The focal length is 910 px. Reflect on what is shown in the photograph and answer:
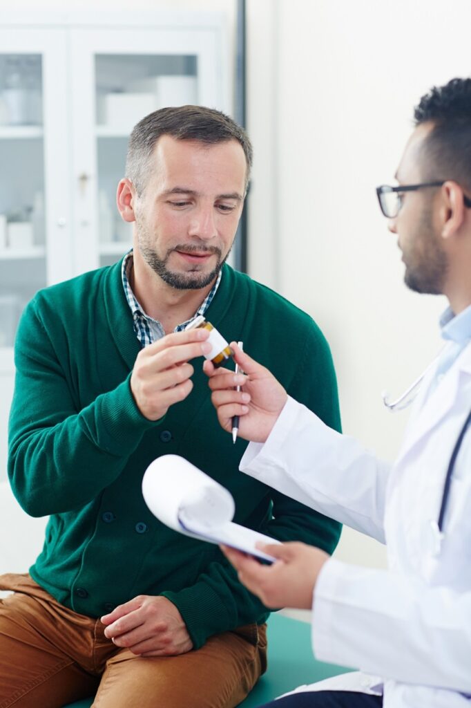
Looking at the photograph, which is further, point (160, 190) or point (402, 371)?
point (402, 371)

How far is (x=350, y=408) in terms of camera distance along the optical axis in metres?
2.81

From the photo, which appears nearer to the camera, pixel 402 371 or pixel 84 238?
pixel 402 371

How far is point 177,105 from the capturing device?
3.36 metres

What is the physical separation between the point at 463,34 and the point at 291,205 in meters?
1.09

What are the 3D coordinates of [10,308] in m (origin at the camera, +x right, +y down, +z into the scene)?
(-0.83, -0.17, 3.35)

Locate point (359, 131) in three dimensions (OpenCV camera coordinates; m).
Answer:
(0.37, -0.66, 2.71)

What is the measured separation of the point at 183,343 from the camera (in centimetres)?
131

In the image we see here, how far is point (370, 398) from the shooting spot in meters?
2.69

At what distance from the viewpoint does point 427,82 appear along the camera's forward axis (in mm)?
2379

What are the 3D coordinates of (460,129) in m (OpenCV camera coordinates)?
(0.28, -0.28, 1.13)

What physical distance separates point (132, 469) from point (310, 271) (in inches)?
63.1

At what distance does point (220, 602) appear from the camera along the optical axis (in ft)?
4.91

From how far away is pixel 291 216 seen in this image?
322 cm

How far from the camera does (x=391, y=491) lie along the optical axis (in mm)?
1177

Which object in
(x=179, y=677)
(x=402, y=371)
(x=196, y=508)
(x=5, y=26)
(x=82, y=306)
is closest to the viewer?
(x=196, y=508)

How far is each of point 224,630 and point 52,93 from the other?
228 centimetres

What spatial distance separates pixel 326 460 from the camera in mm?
1387

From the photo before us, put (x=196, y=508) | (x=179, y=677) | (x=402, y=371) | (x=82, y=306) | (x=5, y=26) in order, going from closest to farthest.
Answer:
(x=196, y=508)
(x=179, y=677)
(x=82, y=306)
(x=402, y=371)
(x=5, y=26)

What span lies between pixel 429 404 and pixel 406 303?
4.46 ft

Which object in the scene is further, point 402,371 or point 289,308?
point 402,371

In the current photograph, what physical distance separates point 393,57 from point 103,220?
128 centimetres

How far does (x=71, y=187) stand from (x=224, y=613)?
214cm
